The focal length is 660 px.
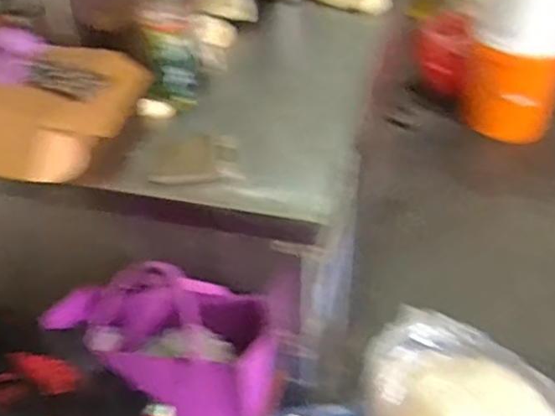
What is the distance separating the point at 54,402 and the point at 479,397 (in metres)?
0.715

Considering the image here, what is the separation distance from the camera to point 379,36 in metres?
1.412

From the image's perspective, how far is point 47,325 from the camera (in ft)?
3.203

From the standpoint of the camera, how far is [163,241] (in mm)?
1080

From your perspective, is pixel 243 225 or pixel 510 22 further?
pixel 510 22

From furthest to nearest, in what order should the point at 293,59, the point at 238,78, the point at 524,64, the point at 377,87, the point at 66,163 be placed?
the point at 377,87 > the point at 524,64 > the point at 293,59 > the point at 238,78 > the point at 66,163

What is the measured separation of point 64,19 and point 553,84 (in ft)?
5.566

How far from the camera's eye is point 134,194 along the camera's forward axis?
0.965m

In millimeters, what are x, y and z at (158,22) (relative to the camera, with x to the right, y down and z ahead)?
(-195, -303, 1065)

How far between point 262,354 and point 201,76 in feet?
1.685

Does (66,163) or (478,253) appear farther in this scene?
(478,253)

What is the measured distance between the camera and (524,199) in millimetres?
2162

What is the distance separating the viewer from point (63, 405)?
28.60 inches

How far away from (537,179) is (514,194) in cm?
9.3

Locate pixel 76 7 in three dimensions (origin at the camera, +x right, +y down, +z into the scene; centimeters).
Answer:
(-36.6, -36.6, 118.1)

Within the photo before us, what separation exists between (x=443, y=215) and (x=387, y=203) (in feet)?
0.663

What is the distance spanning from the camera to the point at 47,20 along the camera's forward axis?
1.196 meters

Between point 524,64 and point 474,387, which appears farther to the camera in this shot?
point 524,64

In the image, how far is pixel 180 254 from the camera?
43.02 inches

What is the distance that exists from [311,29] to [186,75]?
0.539 m

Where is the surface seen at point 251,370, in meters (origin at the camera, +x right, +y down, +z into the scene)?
(-0.038, 0.242, 0.978)

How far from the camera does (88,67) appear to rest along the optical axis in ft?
3.555

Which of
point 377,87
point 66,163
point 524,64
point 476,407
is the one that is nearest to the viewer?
point 66,163
